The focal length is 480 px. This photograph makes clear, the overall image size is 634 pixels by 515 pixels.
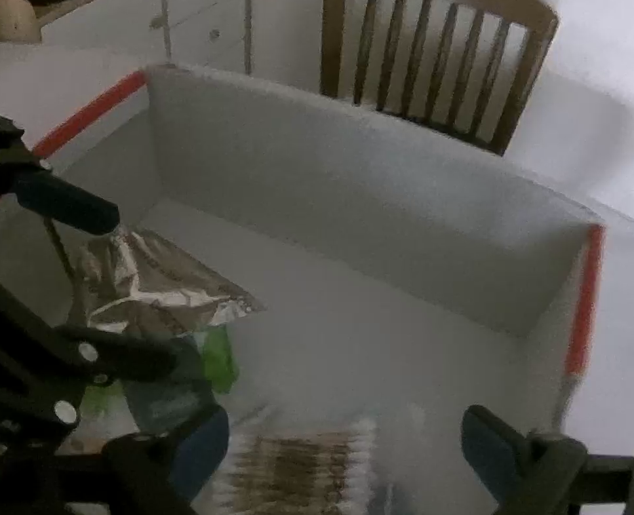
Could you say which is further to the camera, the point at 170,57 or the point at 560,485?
the point at 170,57

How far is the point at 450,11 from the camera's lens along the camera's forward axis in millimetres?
865

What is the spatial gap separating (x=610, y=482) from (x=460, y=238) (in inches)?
7.63

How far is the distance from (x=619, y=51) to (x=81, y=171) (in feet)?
3.203

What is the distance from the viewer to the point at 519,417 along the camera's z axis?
0.205 metres

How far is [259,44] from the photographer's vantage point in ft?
3.810

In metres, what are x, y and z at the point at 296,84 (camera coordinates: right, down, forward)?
(-0.056, -0.445, 1.203)

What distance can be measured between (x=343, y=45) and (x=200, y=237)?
2.571 feet

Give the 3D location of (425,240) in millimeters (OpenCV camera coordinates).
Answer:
(61, -10, 270)

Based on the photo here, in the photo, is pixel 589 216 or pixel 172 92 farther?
pixel 172 92

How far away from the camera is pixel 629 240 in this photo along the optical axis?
358 mm

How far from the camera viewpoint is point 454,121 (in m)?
1.015

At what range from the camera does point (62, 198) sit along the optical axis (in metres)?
0.190

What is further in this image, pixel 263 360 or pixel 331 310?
pixel 331 310

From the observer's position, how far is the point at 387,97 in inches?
40.29

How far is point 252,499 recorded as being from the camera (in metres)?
0.194

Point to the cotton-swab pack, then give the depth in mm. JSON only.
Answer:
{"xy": [299, 474], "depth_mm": 198}

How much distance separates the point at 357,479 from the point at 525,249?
14.4 centimetres
